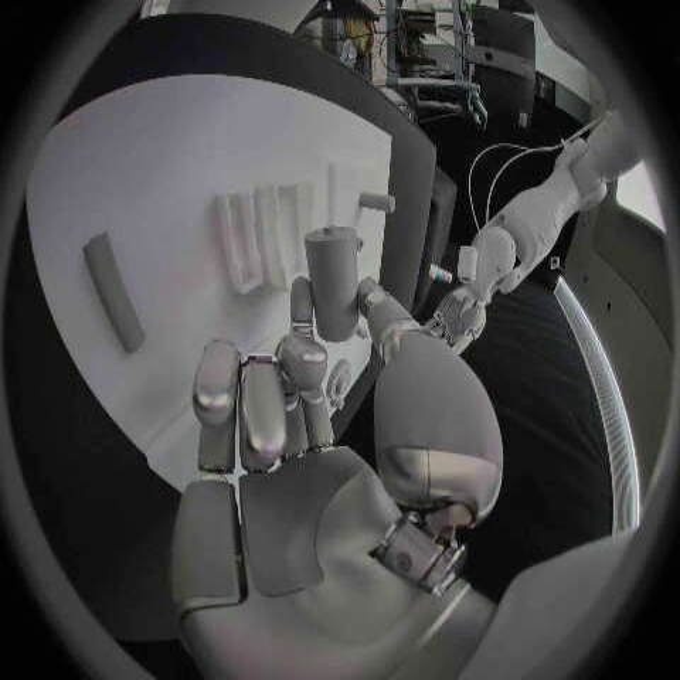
Q: Estimate the distance from the camera to the point at <489, 336>. Give it in centimetres.
A: About 107.5 cm from the camera.
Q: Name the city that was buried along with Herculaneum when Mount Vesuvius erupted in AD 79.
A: The Roman city of Pompeii was buried in that eruption.
Q: distance camera the grey peg located at <332, 281>
Give it in centimetres.
A: Its depth is about 10.7 cm.
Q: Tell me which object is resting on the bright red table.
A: The table surface is white, not red.
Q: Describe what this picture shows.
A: A robotic hand holds a grey cylinder between its fingertips above a white surface with a few other objects on it, while another robotic arm is visible at the right.
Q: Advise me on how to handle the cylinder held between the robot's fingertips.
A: Grip it gently but firmly around its sides.
Q: Which of the point at <203, 170> and the point at <248, 312> is at the greater distance from the camera?
A: The point at <248, 312>, it's more distant.
